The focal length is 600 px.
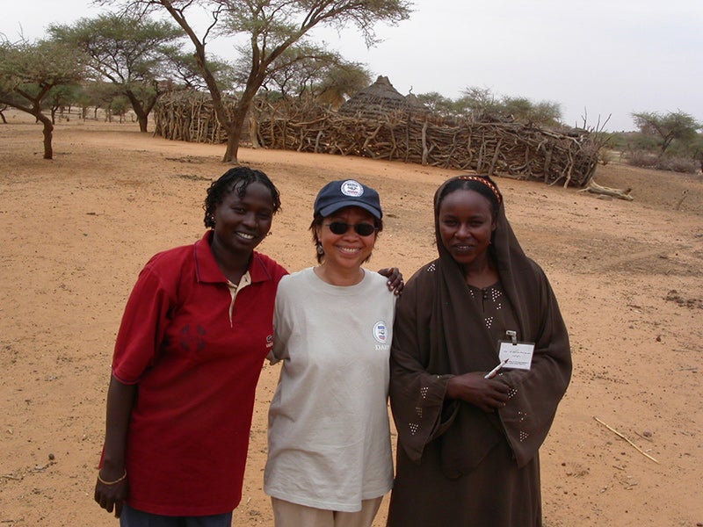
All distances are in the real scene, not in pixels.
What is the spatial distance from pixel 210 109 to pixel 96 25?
8.76 meters

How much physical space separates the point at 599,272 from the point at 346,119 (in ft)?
46.1

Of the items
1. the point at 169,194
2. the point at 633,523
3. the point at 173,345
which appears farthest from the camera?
the point at 169,194

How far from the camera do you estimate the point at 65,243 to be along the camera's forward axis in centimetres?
595

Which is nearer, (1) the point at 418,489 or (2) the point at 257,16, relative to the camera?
(1) the point at 418,489

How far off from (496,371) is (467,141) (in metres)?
17.7

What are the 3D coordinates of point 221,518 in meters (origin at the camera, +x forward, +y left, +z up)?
(1.75, 0.38, -0.74)

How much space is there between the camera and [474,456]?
1.72 m

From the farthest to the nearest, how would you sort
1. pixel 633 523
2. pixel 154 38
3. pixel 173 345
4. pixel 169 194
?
pixel 154 38
pixel 169 194
pixel 633 523
pixel 173 345

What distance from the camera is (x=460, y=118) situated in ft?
63.3

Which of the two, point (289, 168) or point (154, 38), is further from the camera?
point (154, 38)

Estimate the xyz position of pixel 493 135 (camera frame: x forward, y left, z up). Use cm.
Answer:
(1830, -431, 388)

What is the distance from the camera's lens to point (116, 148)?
15047 millimetres

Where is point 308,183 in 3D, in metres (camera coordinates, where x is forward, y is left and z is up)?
(11.86, 0.86, 1.58)

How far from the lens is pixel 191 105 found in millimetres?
21969

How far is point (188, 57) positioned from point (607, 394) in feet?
99.7

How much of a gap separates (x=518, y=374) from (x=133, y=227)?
574cm

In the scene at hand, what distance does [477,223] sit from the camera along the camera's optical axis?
1.75 metres

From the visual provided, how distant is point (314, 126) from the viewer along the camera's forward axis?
67.2 ft

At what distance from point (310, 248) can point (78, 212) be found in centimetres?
271

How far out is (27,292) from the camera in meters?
4.81

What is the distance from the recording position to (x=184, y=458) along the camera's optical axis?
1647mm

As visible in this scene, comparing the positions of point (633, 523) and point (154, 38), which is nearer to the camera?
point (633, 523)
